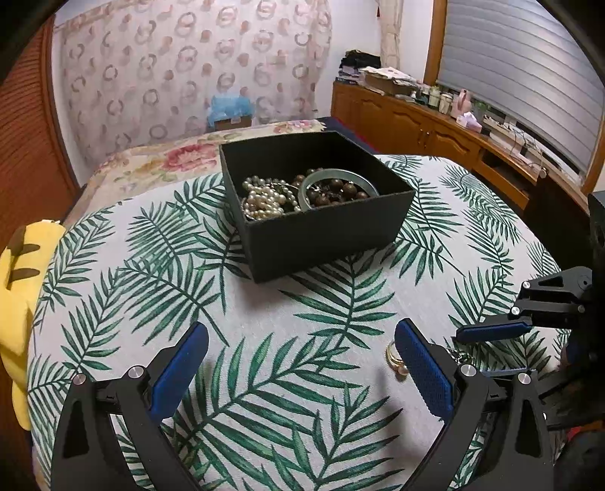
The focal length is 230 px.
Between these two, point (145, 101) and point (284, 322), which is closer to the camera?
point (284, 322)

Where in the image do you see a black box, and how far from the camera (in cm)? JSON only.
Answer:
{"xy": [329, 230], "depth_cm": 14.8}

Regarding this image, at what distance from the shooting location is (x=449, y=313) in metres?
0.152

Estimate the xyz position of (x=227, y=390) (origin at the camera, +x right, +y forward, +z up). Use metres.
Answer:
(-0.043, 0.112, -0.076)

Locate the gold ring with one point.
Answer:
(395, 359)

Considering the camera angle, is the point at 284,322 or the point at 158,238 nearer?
the point at 284,322

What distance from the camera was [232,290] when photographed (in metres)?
0.157

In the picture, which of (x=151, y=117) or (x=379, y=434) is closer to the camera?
(x=379, y=434)

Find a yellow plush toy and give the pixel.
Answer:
(19, 280)

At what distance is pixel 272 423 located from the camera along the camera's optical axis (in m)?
0.101

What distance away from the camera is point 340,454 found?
0.090 m

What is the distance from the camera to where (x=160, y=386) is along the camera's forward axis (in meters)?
0.061

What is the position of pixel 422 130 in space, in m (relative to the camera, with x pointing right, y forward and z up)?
(0.765, 1.175, 0.806)

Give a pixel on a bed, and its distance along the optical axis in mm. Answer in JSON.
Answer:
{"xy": [163, 162], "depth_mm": 872}

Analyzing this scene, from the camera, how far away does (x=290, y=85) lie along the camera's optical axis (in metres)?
1.607

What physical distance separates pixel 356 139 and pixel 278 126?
0.448 meters

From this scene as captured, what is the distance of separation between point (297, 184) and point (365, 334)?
15.5cm

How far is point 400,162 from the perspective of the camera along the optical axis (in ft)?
1.023

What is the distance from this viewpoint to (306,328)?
5.58 inches

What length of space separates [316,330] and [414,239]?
0.433ft

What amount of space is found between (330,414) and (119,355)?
14.2cm
